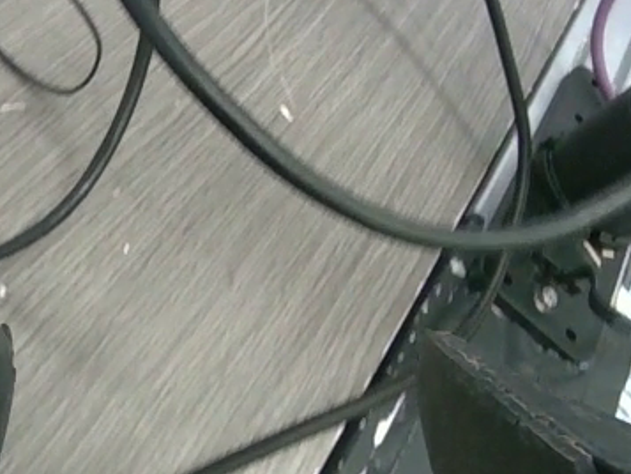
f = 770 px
Of the two, the spot at (151,138) and the spot at (554,43), the one nearest the camera is the spot at (151,138).
The depth of the spot at (39,45) is 0.301 m.
The camera is separated from the spot at (250,110) by 0.343 m.
Taking depth into account, the spot at (151,138) and the spot at (122,326) are 0.084 m apart.
The distance between the camera and the spot at (89,110) comes out to 0.298 m.
The spot at (122,326) is at a depth of 0.264 m.
